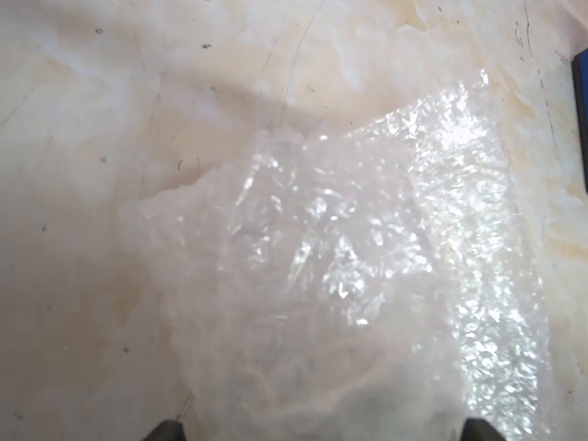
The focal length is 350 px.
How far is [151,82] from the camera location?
0.147 meters

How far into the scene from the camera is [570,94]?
1.063 ft

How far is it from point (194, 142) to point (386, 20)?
5.97 inches

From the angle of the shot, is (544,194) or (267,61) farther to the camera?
(544,194)

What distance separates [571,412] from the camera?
21.0 cm

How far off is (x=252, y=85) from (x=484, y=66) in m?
0.198

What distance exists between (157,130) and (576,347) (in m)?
0.292

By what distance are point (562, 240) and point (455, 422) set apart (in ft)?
0.601

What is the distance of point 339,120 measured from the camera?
0.184m

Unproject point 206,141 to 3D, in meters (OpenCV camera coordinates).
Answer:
(-0.036, -0.030, 0.150)

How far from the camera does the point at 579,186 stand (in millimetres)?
288

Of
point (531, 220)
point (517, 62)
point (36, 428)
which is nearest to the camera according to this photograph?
point (36, 428)

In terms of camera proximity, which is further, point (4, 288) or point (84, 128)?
point (84, 128)

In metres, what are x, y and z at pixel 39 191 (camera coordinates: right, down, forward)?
(-0.082, -0.009, 0.122)

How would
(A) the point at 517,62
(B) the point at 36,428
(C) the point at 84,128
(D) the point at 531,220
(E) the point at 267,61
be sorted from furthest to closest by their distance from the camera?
(A) the point at 517,62, (D) the point at 531,220, (E) the point at 267,61, (C) the point at 84,128, (B) the point at 36,428

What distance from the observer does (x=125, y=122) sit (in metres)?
0.139

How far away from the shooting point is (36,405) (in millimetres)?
107

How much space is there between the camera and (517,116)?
0.884ft

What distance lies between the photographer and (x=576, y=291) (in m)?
0.246

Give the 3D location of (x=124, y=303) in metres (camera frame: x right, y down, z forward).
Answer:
(-0.057, 0.027, 0.123)

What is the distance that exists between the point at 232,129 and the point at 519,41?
0.947 feet

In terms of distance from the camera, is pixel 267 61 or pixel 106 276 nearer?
pixel 106 276

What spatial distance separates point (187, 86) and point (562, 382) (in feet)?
0.898
